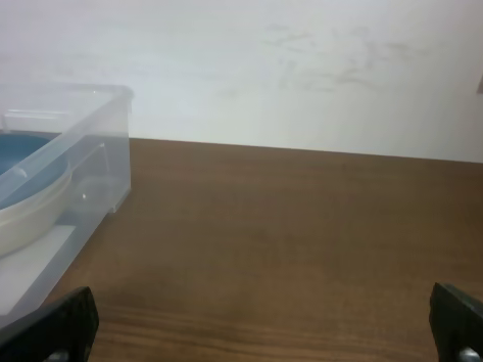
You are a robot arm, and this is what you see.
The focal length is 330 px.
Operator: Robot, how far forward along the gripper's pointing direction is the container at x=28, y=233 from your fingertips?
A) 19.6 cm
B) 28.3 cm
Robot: A
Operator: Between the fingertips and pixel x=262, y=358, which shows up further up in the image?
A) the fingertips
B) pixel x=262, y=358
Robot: A
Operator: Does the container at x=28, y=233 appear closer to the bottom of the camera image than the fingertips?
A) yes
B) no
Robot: B
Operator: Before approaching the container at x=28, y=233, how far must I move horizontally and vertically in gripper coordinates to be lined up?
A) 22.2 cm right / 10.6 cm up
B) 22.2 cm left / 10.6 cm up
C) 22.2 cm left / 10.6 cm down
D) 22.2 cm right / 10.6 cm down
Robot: C
